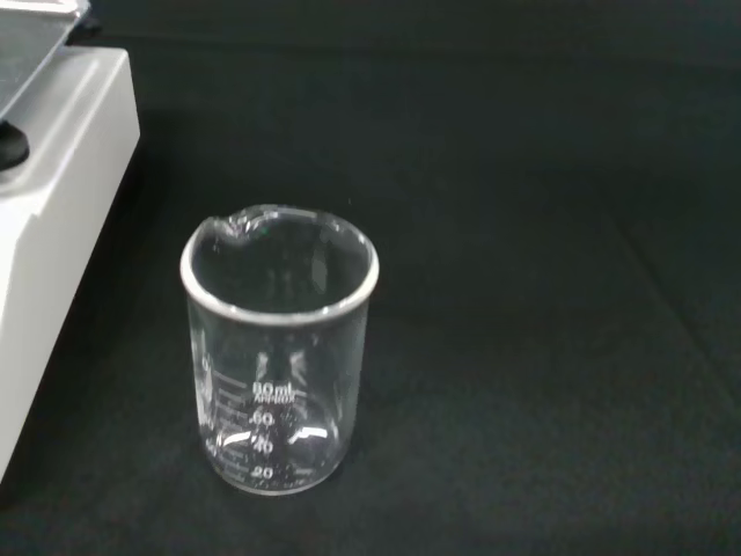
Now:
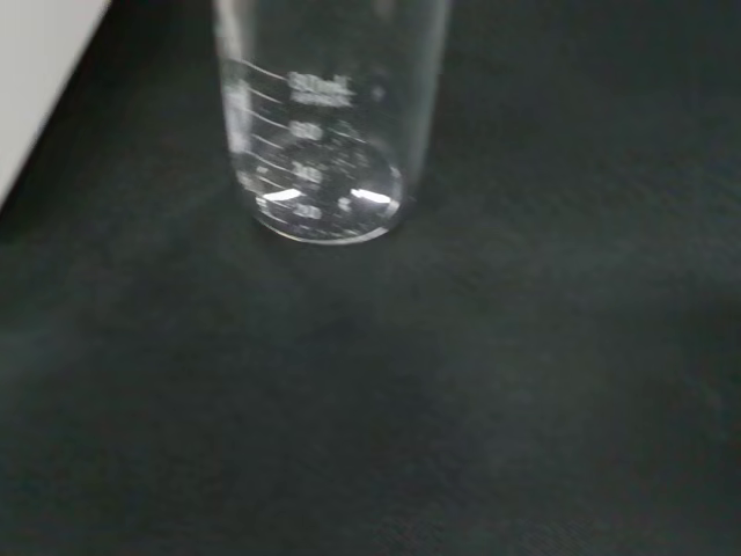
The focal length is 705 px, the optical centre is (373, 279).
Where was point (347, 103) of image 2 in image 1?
[293, 398]
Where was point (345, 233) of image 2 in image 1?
[294, 484]
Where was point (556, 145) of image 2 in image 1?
[461, 387]
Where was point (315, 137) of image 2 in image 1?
[269, 421]
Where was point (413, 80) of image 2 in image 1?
[343, 374]
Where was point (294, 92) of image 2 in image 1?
[254, 395]
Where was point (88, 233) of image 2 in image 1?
[77, 498]
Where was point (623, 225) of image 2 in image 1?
[517, 458]
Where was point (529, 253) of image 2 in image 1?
[444, 489]
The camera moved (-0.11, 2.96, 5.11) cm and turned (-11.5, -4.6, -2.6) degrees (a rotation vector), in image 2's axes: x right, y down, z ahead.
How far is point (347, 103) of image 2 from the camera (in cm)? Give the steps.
Same point in image 1: (293, 398)
Lens distortion: small
Corrected for the turn = (293, 398) rotated by (11.5, 4.6, 2.6) degrees = (349, 253)
Shift in y = 253 − 103 = 150 px
Pixels from centre = 253 − 279 = -26 px
Depth = (focal length × move down − pixels from centre × move ahead) ÷ shift = (705 × 2.96 − (-26) × 5.11) ÷ 150 = (2086.8 − (-132.86)) ÷ 150 = 2219.66 ÷ 150 = 14.8 cm
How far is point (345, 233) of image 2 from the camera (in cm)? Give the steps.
Same point in image 1: (294, 484)
Lens distortion: small
Corrected for the turn = (294, 484) rotated by (11.5, 4.6, 2.6) degrees = (347, 334)
Shift in y = 334 − 233 = 101 px
Pixels from centre = 334 − 279 = 55 px
Depth = (focal length × move down − pixels from centre × move ahead) ÷ shift = (705 × 2.96 − 55 × 5.11) ÷ 101 = (2086.8 − 281.05) ÷ 101 = 1805.75 ÷ 101 = 17.9 cm
